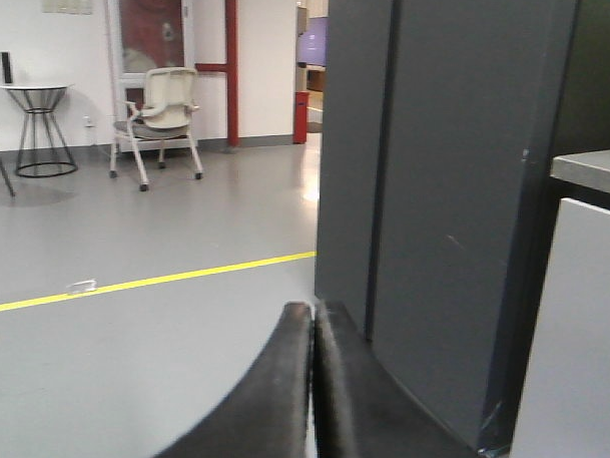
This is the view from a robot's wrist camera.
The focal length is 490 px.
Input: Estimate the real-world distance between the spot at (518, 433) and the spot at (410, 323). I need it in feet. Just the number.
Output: 1.3
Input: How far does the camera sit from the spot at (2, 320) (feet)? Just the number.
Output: 6.1
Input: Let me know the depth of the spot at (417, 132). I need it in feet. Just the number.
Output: 4.3
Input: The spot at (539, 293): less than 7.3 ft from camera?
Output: yes
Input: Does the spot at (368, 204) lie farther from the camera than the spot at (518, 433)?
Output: yes
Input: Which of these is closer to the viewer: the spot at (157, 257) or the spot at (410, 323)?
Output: spot at (410, 323)
